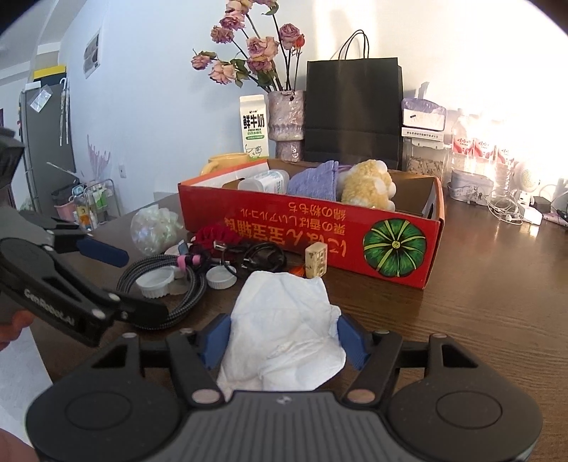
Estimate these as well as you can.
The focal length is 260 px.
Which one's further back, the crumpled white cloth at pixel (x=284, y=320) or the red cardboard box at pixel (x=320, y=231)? The red cardboard box.
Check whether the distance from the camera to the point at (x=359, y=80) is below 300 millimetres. no
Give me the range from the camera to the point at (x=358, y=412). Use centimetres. Its depth is about 5.0 centimetres.
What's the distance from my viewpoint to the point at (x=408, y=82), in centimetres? The camera is 54.7 centimetres from the point at (x=408, y=82).
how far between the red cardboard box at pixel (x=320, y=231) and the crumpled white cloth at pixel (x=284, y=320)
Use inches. Roughly 5.2 inches.
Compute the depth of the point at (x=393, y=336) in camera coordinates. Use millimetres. It's 90 millimetres away.
